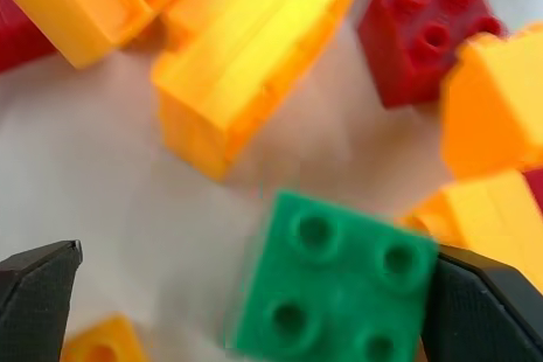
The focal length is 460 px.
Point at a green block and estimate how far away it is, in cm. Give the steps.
Location: (335, 293)
Opposite edges: (251, 270), (422, 321)
Span in the image = √((422 − 251)² + (321 − 270)²) = 178 px
Actual span ≈ 3.4 cm
Distance = focal length × actual span ÷ span in the image = 460 × 3.4 ÷ 178 = 8.8 cm
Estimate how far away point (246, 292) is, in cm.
8.8
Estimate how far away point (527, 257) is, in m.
0.09
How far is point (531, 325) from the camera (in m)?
0.06
